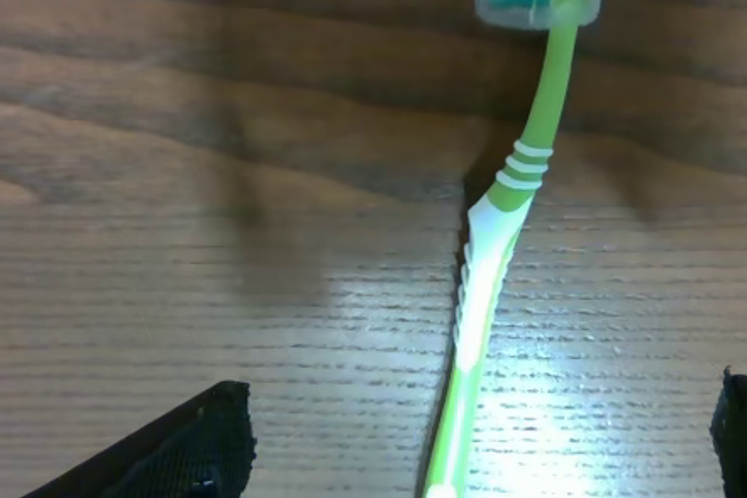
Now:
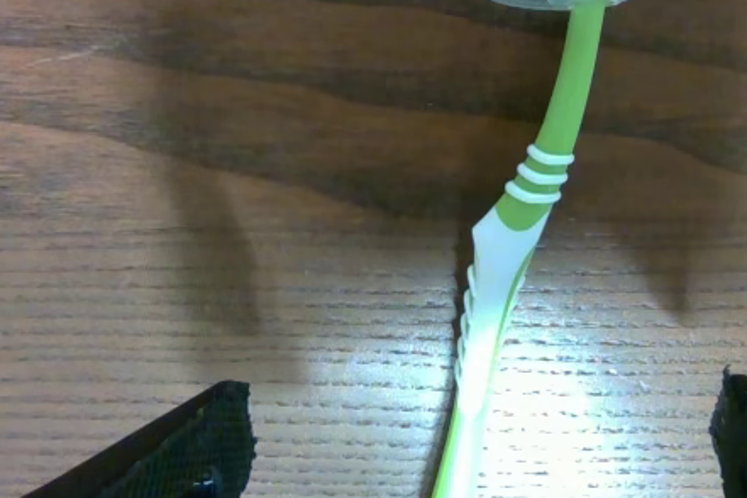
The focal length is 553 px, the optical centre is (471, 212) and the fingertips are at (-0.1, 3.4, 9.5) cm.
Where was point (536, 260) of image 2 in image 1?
[522, 239]
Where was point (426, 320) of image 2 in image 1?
[428, 292]
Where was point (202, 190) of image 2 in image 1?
[238, 179]
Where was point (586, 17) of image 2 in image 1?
[562, 35]
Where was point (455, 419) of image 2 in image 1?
[454, 380]
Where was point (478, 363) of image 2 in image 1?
[473, 330]
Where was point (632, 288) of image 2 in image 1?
[605, 264]
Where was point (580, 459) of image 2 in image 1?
[562, 416]
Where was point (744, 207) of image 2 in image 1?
[700, 194]
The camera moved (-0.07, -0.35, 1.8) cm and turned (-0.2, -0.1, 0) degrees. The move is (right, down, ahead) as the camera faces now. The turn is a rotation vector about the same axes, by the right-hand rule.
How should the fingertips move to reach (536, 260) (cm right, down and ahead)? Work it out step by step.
In image 1: (522, 239)
Lens distortion: small
Without the rotation = (522, 239) rotated by (0.2, 0.1, 0) degrees = (523, 237)
Parallax in y = 237 - 260 = -23 px
Pixels from centre = 237 - 212 = 25 px
Depth = (focal length * move down - pixels from centre * move ahead) / parallax = (553 * (-0.35) - 25 * 1.8) / (-23) = (-193.55 - 45) / (-23) = -238.55 / (-23) = 10.4 cm
Right of the camera = (x - centre x) * depth / focal length = (536 - 471) * 10.4 / 553 = 1.2 cm
Down from the camera = (y - centre y) * depth / focal length = (260 - 212) * 10.4 / 553 = 0.9 cm
From the fingertips = (right, down, depth) - fingertips = (1.2, 0.9, 10.4) - (-0.1, 3.4, 9.5) = (1.3, -2.5, 0.9) cm
Is that point where the fingertips would close? no
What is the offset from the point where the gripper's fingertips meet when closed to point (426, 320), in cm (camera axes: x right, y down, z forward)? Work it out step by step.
In image 1: (428, 292)
Lens distortion: small
Without the rotation = (428, 292) rotated by (0.2, 0.1, 0) degrees = (429, 290)
Parallax in y = 290 - 320 = -30 px
Pixels from centre = 290 - 212 = 78 px
Depth = (focal length * move down - pixels from centre * move ahead) / parallax = (553 * (-0.35) - 78 * 1.8) / (-30) = (-193.55 - 140.4) / (-30) = -333.95 / (-30) = 11.1 cm
Right of the camera = (x - centre x) * depth / focal length = (426 - 471) * 11.1 / 553 = -0.9 cm
Down from the camera = (y - centre y) * depth / focal length = (320 - 212) * 11.1 / 553 = 2.2 cm
From the fingertips = (right, down, depth) - fingertips = (-0.9, 2.2, 11.1) - (-0.1, 3.4, 9.5) = (-0.8, -1.2, 1.6) cm
Is that point where the fingertips would close? no
